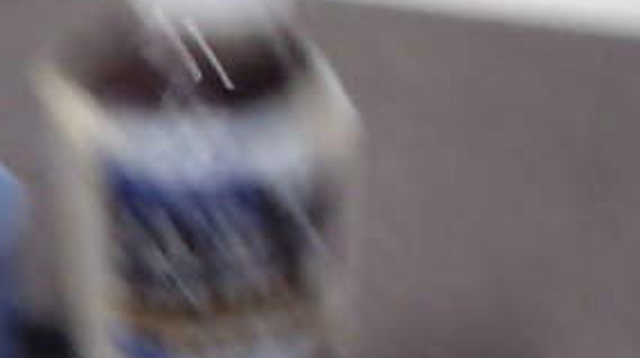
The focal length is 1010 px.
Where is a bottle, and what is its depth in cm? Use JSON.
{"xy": [203, 122], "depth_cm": 18.7}
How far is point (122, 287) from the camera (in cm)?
20.4
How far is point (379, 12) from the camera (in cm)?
69.6
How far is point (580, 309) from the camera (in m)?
0.434
